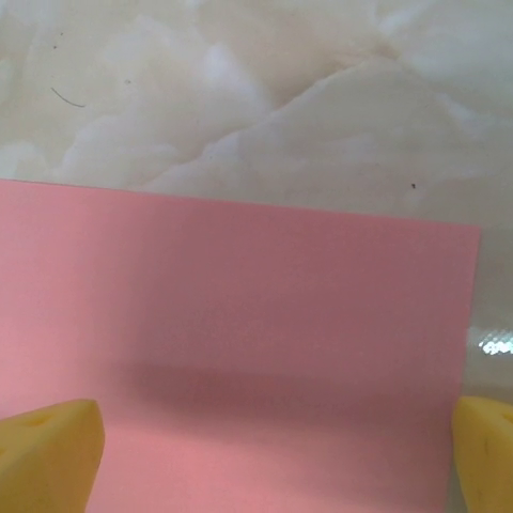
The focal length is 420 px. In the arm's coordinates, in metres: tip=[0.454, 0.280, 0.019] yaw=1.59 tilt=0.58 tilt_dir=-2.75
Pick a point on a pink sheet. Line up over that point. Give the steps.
Pink sheet: pixel (267, 353)
Going straight down, the gripper lands at: (286, 408)
Gap right in the picture: about -0.005 m
Gap up in the picture: about 0.013 m
Picture right, in the arm's axes = (cos(yaw), sin(yaw)) = (cos(1.59), sin(1.59)) = (-0.019, 1.000)
Picture up, in the arm's axes = (-sin(yaw), cos(yaw)) = (-1.000, -0.019)
Move = gap right * picture right + gap up * picture up = -0.005 * (-0.019, 1.000) + 0.013 * (-1.000, -0.019) = (-0.013, -0.005) m
Goal = tip + move = (0.454, 0.280) + (-0.013, -0.005) = (0.441, 0.275) m
Length of the move = sqrt((-0.013)^2 + (-0.005)^2) = 0.014 m
Lined up before the move (within 0.02 m)? 0.014 < 0.02, so yes
